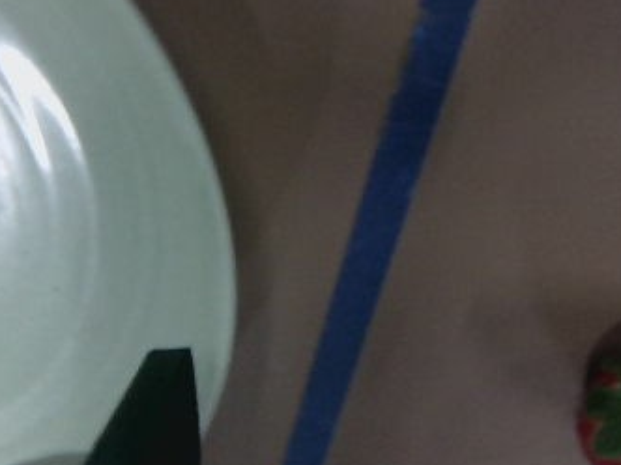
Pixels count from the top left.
Seen from the camera, of the spot at (433,353) and the spot at (98,249) the further one is the spot at (433,353).
In camera coordinates, the spot at (72,355) has a depth of 0.186 metres.
Looking through the camera, the spot at (281,269) is about 0.183 metres away.
As far as I can tell, the spot at (98,73) is 0.144 metres from the camera.
The spot at (537,225) has a depth from the camera of 0.174 metres.
The camera sees the spot at (182,204) at a depth of 0.155 metres.
